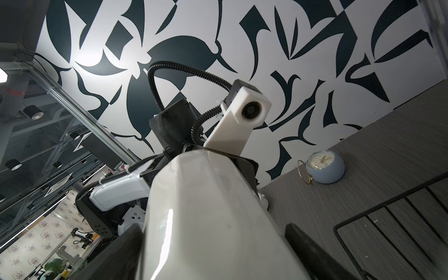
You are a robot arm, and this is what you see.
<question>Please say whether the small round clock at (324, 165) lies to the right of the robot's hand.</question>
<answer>yes</answer>
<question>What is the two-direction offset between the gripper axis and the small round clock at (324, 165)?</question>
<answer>Right by 0.298 metres, down by 0.153 metres.</answer>
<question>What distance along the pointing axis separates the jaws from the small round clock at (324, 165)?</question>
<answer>Approx. 0.279 metres.</answer>
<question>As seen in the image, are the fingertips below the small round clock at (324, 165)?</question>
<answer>Yes.</answer>
